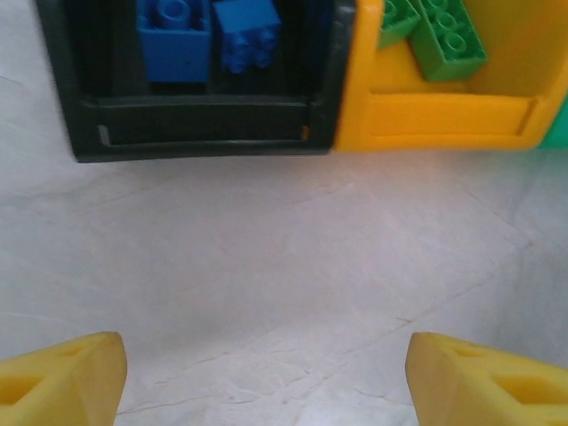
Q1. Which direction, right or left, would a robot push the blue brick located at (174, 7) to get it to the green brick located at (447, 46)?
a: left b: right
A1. b: right

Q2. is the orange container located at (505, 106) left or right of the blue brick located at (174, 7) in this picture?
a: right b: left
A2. a: right

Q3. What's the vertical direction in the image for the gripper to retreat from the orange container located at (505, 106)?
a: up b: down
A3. b: down

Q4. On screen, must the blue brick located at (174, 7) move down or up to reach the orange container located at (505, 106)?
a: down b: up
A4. a: down

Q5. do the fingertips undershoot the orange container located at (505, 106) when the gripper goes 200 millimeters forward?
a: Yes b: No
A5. b: No

